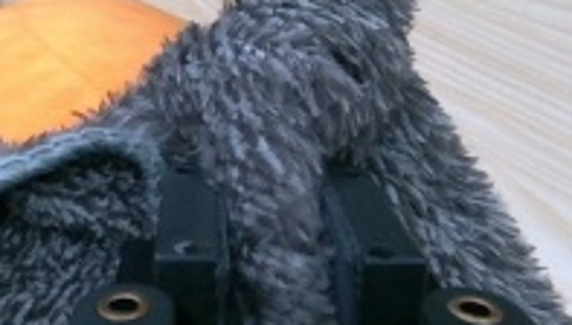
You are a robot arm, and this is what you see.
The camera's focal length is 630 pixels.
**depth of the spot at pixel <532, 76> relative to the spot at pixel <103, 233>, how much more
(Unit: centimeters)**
Roughly 19.9 cm.

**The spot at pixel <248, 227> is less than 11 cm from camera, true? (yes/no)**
Yes.

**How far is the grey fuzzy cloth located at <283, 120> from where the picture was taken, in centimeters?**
Roughly 8.9 cm.

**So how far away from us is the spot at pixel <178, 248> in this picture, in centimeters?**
Roughly 7.2 cm.

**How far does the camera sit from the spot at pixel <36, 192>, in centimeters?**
Roughly 8.8 cm.

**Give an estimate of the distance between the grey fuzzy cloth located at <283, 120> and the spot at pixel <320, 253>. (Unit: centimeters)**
Roughly 1.9 cm.

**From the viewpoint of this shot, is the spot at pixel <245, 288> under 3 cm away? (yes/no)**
No.

